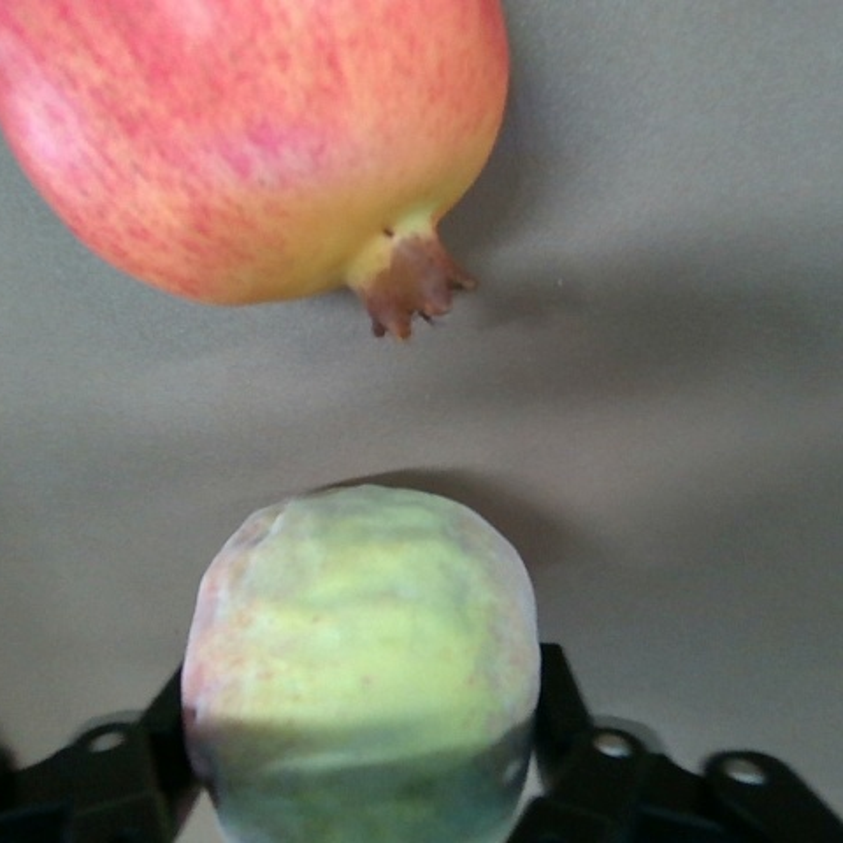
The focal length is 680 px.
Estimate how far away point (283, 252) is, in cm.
9.7
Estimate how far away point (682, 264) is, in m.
0.140
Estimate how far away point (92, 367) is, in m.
0.165
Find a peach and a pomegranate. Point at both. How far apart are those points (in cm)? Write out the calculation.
Peach: at (364, 659), depth ≈ 11.0 cm
Pomegranate: at (241, 132), depth ≈ 8.5 cm
Gap across the image ≈ 7.6 cm
Depth gap = 11.0 - 8.5 = 2.5 cm
Distance = sqrt(gap across the image^2 + depth gap^2) = sqrt(7.6^2 + 2.5^2) = 8.0 cm
